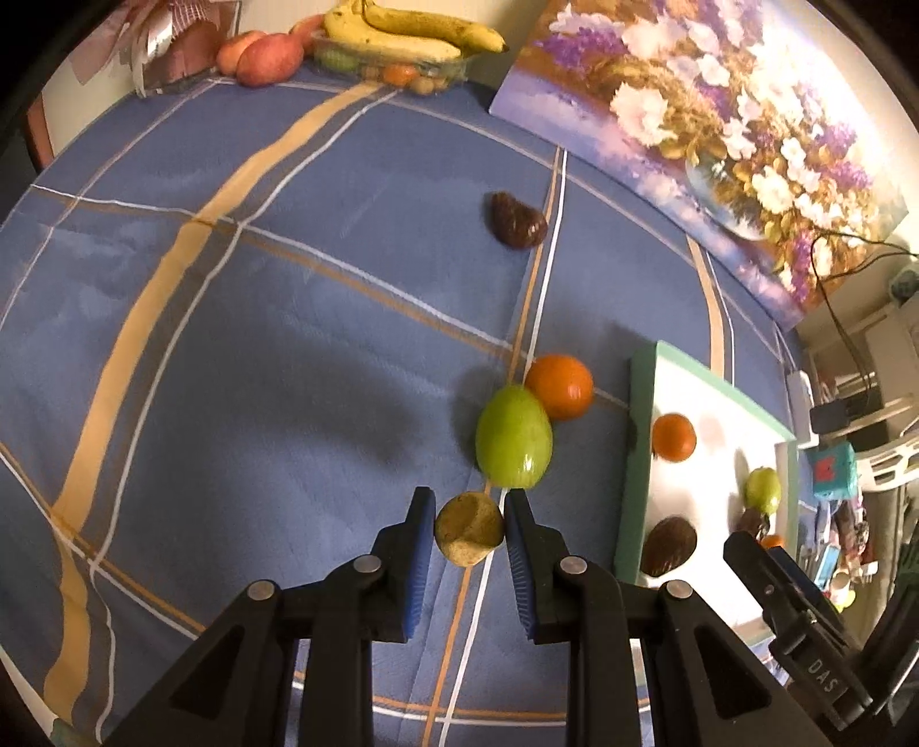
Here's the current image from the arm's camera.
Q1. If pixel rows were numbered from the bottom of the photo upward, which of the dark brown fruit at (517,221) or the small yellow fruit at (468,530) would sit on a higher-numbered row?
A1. the dark brown fruit

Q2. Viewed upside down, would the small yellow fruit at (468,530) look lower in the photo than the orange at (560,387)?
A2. no

